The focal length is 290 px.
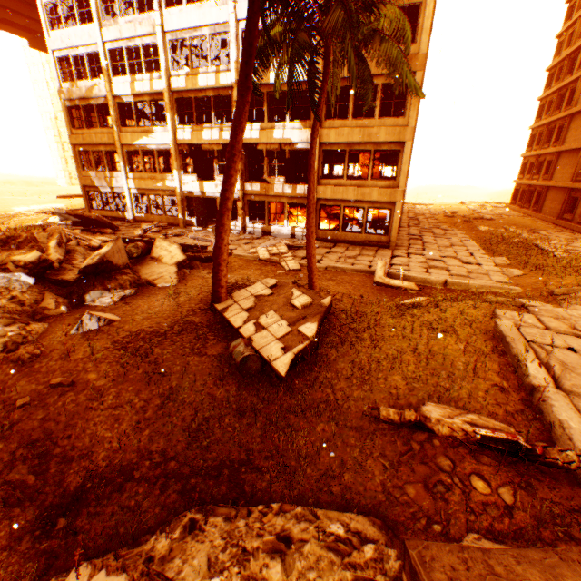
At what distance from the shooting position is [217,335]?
307 inches

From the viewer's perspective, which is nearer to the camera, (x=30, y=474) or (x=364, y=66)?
(x=30, y=474)

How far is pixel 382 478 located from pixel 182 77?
22.5m

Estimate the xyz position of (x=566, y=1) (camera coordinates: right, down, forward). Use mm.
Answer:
(29573, -30932, 31078)

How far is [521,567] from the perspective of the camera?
2.23 m

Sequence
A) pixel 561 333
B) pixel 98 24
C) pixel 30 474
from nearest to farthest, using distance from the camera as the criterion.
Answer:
pixel 30 474, pixel 561 333, pixel 98 24

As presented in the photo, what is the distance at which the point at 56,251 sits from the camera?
8.67m

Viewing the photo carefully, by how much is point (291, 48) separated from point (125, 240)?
9.04 meters

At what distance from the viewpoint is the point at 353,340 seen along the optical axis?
7043 millimetres

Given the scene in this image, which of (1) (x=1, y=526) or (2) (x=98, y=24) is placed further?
(2) (x=98, y=24)

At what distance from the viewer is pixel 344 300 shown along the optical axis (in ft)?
31.9

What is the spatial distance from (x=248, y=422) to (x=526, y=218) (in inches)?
1413

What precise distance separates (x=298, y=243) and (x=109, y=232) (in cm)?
1217

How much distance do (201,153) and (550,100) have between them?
37.9 metres

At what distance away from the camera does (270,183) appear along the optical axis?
18438mm

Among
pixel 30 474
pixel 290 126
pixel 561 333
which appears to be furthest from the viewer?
pixel 290 126

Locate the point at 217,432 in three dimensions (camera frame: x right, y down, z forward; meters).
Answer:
(-1.27, 2.46, 5.04)

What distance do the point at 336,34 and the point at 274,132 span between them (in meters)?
12.4

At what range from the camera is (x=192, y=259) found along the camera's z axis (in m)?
12.8

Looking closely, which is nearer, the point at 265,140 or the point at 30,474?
the point at 30,474

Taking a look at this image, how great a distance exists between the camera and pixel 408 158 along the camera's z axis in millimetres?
15258

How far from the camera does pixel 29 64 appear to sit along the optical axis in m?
62.3

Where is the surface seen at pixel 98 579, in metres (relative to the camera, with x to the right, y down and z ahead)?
(-1.88, 2.82, 2.84)
